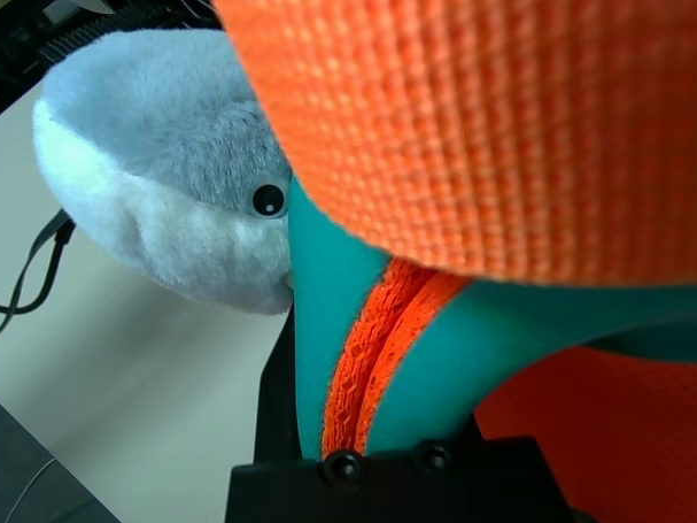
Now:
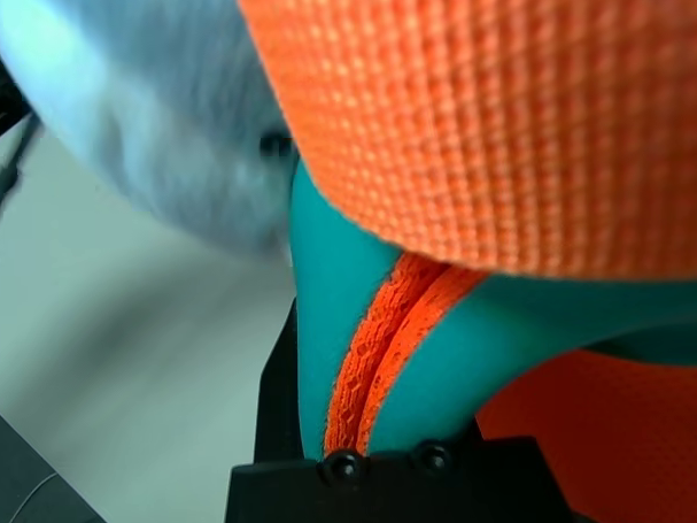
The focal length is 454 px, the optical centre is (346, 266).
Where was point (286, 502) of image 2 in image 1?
on the gripper
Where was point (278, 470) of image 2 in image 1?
on the gripper
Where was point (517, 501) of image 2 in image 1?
on the gripper
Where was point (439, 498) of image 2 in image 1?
on the gripper
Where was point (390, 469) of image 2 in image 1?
on the gripper
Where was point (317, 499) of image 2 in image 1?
on the gripper
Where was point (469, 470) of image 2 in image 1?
on the gripper
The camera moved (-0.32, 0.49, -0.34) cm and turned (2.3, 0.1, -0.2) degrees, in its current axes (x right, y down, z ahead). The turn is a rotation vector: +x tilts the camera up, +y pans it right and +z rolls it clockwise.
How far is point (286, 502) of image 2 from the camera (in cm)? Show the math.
Same point in image 1: it moves with the camera, so can't triangulate
Depth by eye: about 6.5 cm
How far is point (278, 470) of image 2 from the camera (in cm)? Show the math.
Same point in image 1: it moves with the camera, so can't triangulate
Depth by eye: about 6.9 cm
